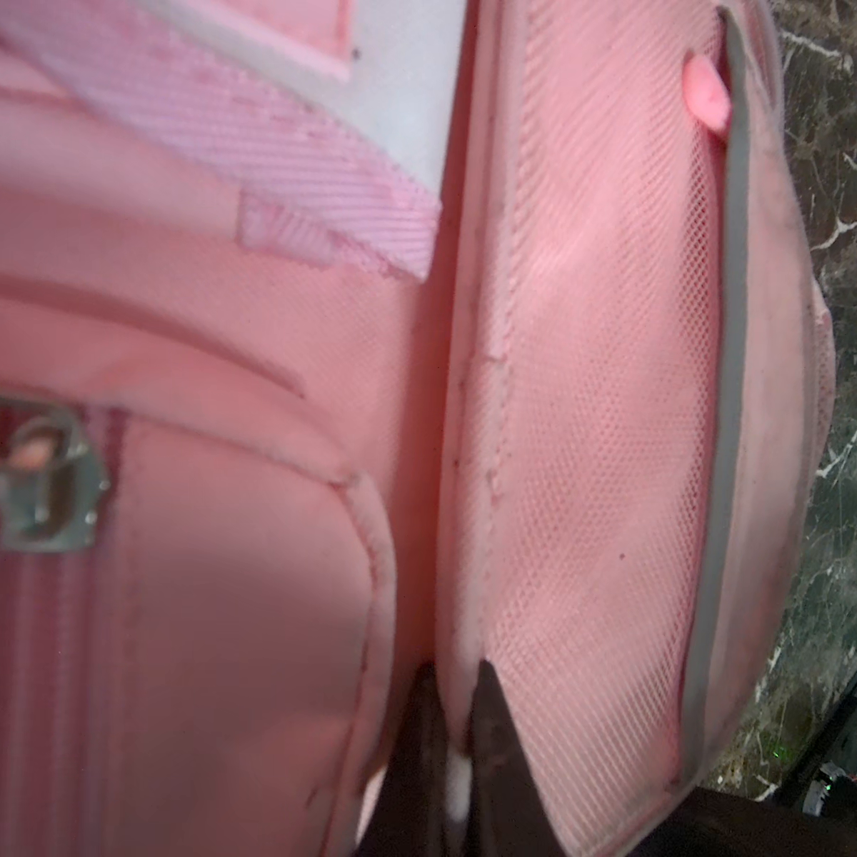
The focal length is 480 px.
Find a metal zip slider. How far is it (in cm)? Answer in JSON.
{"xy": [22, 441], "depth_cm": 5.4}
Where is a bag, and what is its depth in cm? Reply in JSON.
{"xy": [289, 382], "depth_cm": 7.0}
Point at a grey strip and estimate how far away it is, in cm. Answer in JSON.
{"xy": [736, 156], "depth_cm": 12.5}
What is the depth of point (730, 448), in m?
0.126
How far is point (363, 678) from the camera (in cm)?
7.8
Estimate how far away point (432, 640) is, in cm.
8.9
